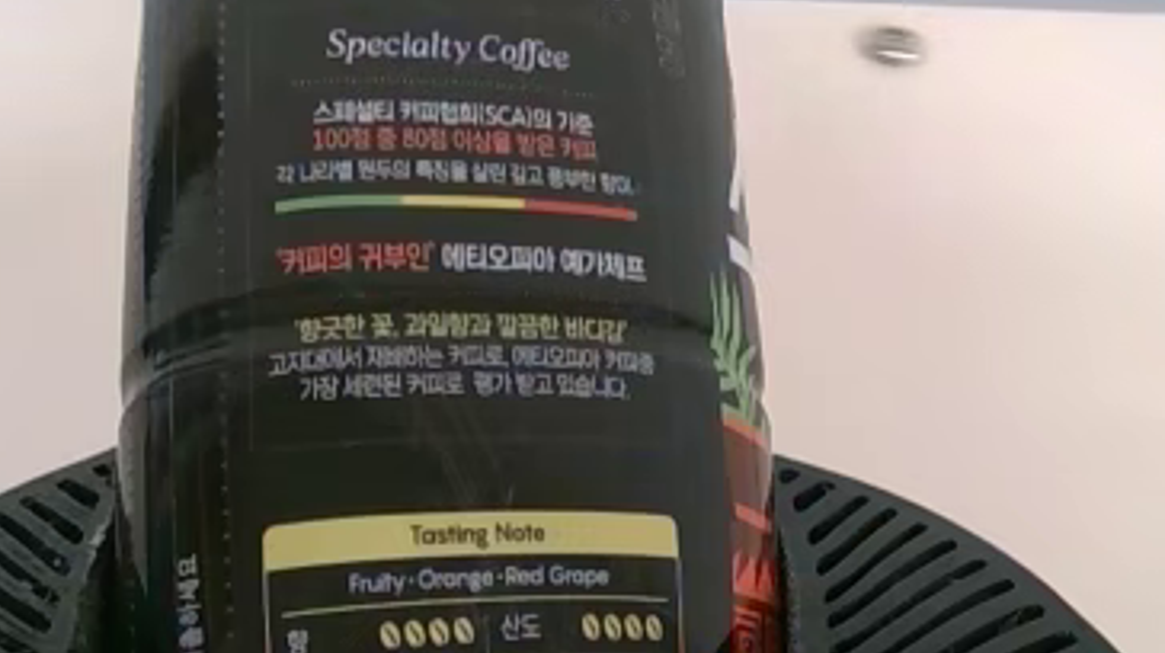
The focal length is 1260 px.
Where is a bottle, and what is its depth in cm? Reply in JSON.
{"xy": [449, 574], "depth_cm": 9.1}
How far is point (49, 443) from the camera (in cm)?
27.7
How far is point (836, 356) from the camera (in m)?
0.288
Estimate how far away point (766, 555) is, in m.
0.104
